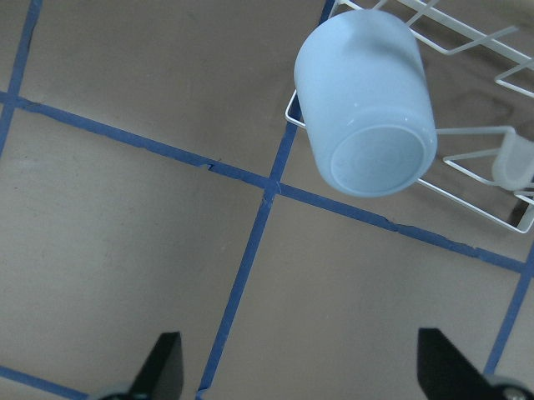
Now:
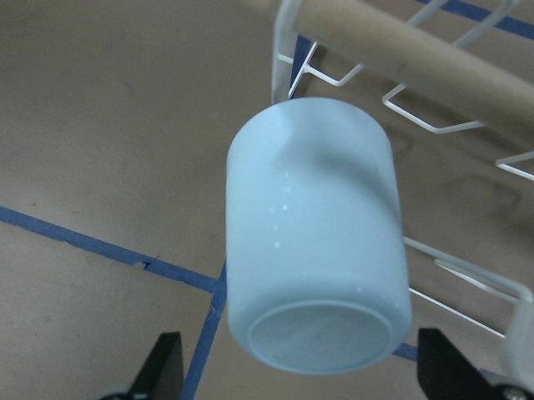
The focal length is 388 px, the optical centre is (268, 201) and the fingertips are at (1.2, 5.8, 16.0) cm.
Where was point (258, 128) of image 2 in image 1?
[326, 32]
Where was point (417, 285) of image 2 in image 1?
[429, 179]
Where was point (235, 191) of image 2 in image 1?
[312, 75]
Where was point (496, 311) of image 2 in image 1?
[492, 201]
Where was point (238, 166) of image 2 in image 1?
[311, 60]
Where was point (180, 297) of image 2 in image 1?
[238, 192]
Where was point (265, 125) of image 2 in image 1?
[332, 29]
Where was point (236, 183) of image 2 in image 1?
[311, 71]
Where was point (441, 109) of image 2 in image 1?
[451, 34]
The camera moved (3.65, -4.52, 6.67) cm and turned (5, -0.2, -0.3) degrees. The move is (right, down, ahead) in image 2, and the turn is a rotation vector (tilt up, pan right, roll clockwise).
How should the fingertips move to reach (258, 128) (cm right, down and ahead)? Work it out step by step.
Same point in image 1: (326, 32)
Lens distortion: small
With the camera's turn undone = (326, 32) rotated by (-5, 0.2, 0.3) degrees = (326, 71)
Parallax in x = 326 - 258 = 68 px
Pixels from centre = 326 - 268 = 58 px
Depth = (focal length * move right - pixels from centre * move ahead) / parallax = (388 * 3.65 - 58 * 6.67) / 68 = (1416.2 - 386.86) / 68 = 1029.34 / 68 = 15.1 cm
Right of the camera = (x - centre x) * depth / focal length = (258 - 268) * 15.1 / 388 = -0.4 cm
Down from the camera = (y - centre y) * depth / focal length = (128 - 201) * 15.1 / 388 = -2.8 cm
Offset = (right, down, depth) - fingertips = (-0.4, -2.8, 15.1) - (1.2, 5.8, 16.0) = (-1.6, -8.6, -0.9) cm
Between the fingers? no
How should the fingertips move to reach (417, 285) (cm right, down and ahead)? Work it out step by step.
Same point in image 1: (429, 179)
Lens distortion: small
With the camera's turn undone = (429, 179) rotated by (-5, 0.2, 0.3) degrees = (430, 214)
Parallax in y = 214 - 285 = -71 px
Pixels from centre = 214 - 201 = 13 px
Depth = (focal length * move down - pixels from centre * move ahead) / parallax = (388 * (-4.52) - 13 * 6.67) / (-71) = (-1753.76 - 86.71) / (-71) = -1840.47 / (-71) = 25.9 cm
Right of the camera = (x - centre x) * depth / focal length = (417 - 268) * 25.9 / 388 = 9.9 cm
Down from the camera = (y - centre y) * depth / focal length = (285 - 201) * 25.9 / 388 = 5.6 cm
Offset = (right, down, depth) - fingertips = (9.9, 5.6, 25.9) - (1.2, 5.8, 16.0) = (8.7, -0.2, 9.9) cm
Between the fingers? no
